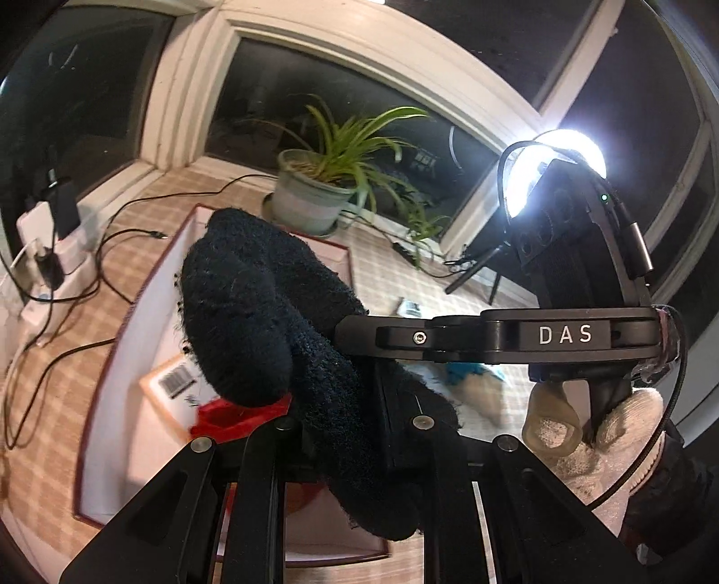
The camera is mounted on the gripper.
<question>Estimate the distance between the camera and the open box at (130, 342). (in cm) Number only.</question>
<answer>16</answer>
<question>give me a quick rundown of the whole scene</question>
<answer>A gripper is holding a dark fuzzy fabric item above an open box on a checkered surface, with a red item and a barcoded label inside the box. Around it are a potted plant, cables and a power strip, with windows behind that look dark outside. Another device marked DAS is held by a gloved hand on the right, near a bright light.</answer>
<question>delta depth the point at (392, 163) vs the point at (323, 447)? (in cm) Number only.</question>
<answer>48</answer>
<question>How long would a straight line from the point at (323, 447) to the point at (392, 163) be? (in cm) Number only.</question>
<answer>59</answer>
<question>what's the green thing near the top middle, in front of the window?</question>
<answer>It's a leafy plant with long thin leaves growing in a pot.</answer>
<question>Find the distance between the point at (183, 147) and the open box at (130, 342). (in cm) Number only.</question>
<answer>47</answer>
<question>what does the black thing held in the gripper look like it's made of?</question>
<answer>It looks like a soft, fuzzy knit or fleece fabric.</answer>
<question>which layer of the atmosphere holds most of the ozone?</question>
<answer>The stratosphere</answer>
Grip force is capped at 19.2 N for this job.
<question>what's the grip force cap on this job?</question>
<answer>The grip force is capped at 19.2 N.</answer>
